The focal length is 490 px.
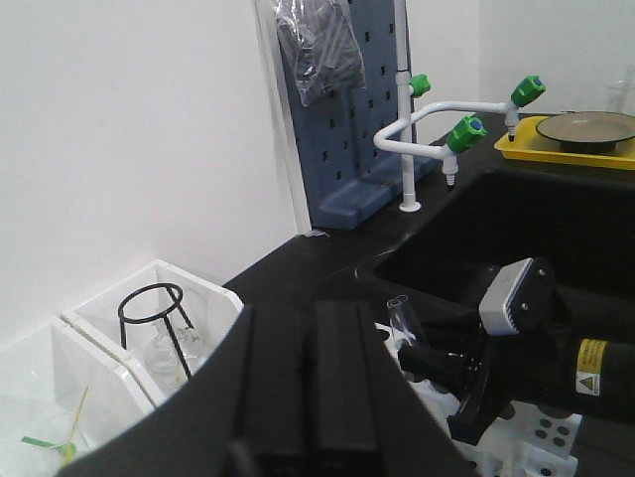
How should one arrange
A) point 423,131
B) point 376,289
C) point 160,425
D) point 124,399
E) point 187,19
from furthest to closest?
point 423,131 → point 376,289 → point 187,19 → point 124,399 → point 160,425

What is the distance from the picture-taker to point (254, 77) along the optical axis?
0.848 m

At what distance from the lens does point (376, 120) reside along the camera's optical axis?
109.8cm

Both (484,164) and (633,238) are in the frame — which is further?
(484,164)

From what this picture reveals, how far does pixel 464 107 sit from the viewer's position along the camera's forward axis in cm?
98.0

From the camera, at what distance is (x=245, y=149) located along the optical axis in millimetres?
862

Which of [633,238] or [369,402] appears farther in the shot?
[633,238]

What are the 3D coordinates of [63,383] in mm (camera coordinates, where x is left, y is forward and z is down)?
(313, 636, 216)

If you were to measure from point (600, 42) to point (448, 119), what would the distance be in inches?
16.20

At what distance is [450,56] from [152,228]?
99.1 centimetres

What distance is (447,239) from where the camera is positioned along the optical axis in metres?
1.029

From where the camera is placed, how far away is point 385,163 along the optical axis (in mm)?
1151

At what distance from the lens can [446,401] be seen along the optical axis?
1.483ft

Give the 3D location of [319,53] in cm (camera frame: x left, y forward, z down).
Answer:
(-2.3, 83.5, -27.7)

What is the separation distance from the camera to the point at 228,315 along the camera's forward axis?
2.142 feet

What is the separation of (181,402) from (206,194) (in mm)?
753

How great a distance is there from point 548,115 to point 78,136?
1203 millimetres

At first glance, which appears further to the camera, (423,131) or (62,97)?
(423,131)

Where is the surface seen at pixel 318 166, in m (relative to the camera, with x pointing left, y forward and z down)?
(-0.025, 0.972, -0.098)

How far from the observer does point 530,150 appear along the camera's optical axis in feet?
3.757

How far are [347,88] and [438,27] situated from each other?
19.60 inches

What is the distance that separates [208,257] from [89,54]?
1.204 feet

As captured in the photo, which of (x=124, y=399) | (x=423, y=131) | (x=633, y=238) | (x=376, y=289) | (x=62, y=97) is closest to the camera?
(x=124, y=399)
